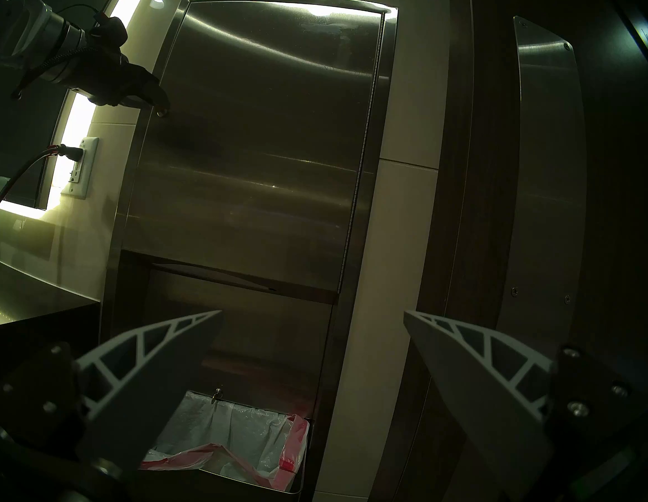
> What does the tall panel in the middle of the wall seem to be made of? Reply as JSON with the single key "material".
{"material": "metal"}
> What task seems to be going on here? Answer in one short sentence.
The robot may be dealing with the trash bin in a restroom, though the exact task isn't clear.
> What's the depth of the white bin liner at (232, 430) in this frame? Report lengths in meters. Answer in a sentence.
The depth is 0.50 m.
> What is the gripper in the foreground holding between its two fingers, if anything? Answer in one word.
Nothing
